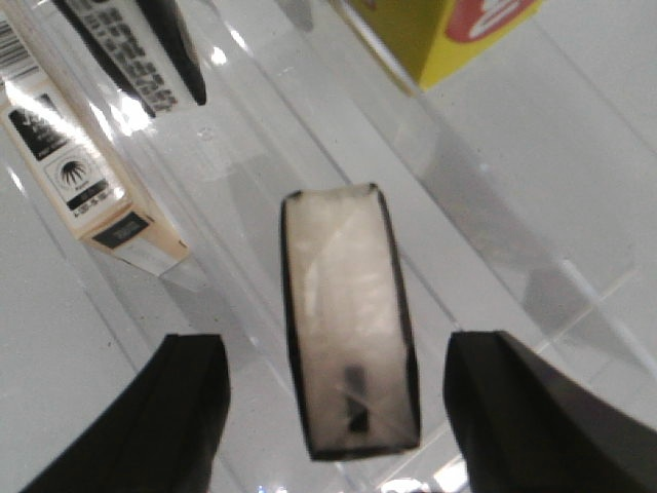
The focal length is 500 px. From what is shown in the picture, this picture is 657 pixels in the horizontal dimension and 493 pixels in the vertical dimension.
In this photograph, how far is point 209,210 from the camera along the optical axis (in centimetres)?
26.3

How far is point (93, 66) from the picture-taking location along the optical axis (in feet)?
0.90

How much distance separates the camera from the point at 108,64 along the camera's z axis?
6.27 inches

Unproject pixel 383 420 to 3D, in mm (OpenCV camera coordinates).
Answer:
(11, 36, 99)

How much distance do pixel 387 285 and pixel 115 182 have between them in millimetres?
114

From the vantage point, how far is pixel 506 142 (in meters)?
0.28

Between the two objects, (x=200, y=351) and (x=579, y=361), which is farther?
(x=579, y=361)

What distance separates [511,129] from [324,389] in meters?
0.22

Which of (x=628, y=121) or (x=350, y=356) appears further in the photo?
(x=628, y=121)

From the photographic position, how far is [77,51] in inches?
10.81

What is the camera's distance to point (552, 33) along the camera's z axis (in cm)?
29.4

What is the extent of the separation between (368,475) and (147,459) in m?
0.19

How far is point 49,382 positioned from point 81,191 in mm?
120

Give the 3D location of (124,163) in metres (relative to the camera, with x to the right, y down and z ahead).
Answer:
(-0.072, -0.026, 0.184)

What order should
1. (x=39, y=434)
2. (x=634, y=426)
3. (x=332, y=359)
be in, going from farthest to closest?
(x=39, y=434) > (x=332, y=359) > (x=634, y=426)

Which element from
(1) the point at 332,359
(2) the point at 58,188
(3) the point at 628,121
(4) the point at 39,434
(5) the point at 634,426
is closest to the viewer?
(5) the point at 634,426

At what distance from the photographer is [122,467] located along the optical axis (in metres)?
0.07

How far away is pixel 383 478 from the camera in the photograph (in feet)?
0.78

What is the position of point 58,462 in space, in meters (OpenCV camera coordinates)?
(-0.039, 0.033, 0.074)

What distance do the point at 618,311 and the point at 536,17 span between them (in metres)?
0.17

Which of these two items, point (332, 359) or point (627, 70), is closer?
point (332, 359)

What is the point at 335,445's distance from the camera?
9.8 cm

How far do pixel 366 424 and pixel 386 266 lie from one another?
0.03 meters
